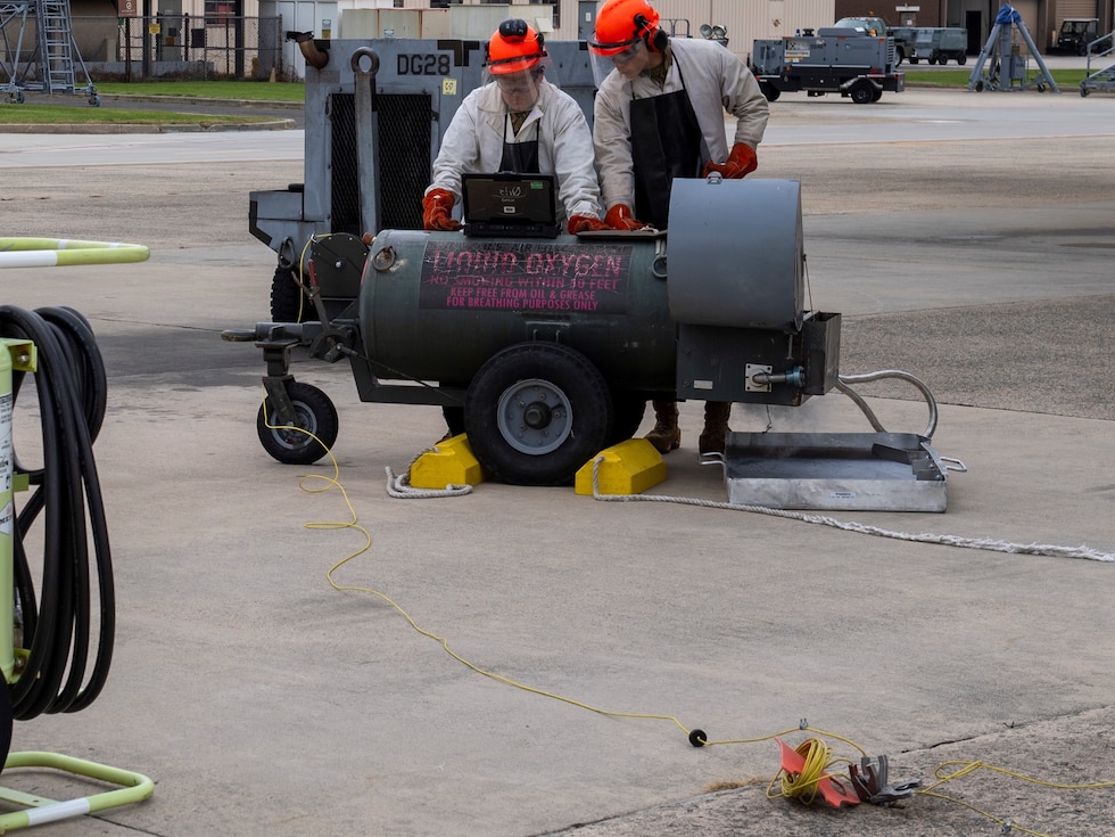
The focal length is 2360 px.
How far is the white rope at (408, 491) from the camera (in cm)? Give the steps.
Edge pixels: (383, 472), (473, 489)
Actual size: about 35.3 cm
Size in the image = sqrt((473 - 383)^2 + (489 - 472)^2) = 92 px
Distance = focal length * actual size / size in the image = 2360 * 35.3 / 92 = 905.5 cm
